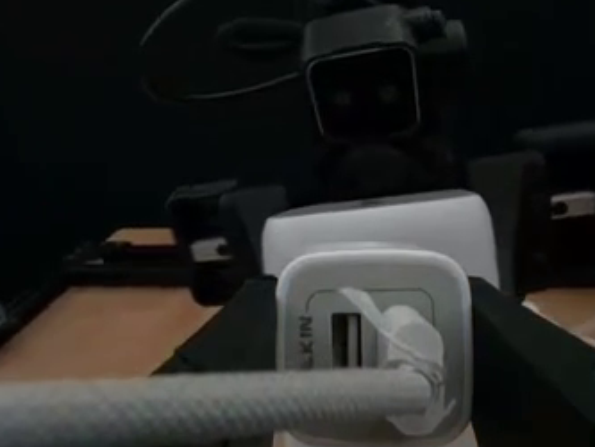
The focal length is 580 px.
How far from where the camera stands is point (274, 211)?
238mm

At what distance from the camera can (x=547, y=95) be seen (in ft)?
3.92

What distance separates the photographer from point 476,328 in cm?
8.9

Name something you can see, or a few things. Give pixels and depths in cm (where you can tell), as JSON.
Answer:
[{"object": "small white charger plug", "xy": [370, 345], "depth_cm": 9.4}, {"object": "USB", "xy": [54, 412]}]

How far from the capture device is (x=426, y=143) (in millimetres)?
256

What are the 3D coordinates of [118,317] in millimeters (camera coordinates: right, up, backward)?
(-170, -89, -556)

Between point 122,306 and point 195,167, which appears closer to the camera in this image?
point 122,306

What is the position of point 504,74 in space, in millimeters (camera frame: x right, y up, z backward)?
(434, 313, -1194)

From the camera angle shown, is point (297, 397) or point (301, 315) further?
point (301, 315)

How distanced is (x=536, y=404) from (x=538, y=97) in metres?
1.26

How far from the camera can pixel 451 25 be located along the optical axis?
0.24 meters

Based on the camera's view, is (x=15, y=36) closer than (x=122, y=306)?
No

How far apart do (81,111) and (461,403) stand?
1229 mm

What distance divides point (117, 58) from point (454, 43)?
3.403 ft

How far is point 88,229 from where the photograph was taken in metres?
1.28

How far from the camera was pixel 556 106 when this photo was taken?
3.926ft

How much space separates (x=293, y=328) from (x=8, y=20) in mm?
1303

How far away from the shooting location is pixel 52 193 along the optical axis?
4.185ft
